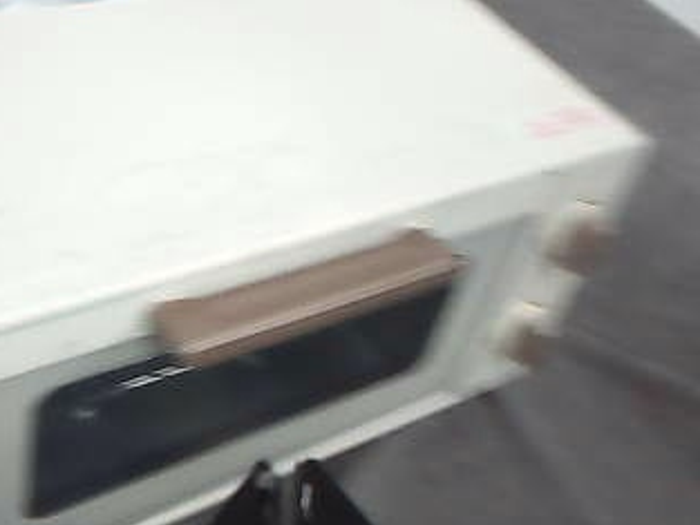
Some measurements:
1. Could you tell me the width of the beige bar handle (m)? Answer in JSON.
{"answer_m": 0.024}
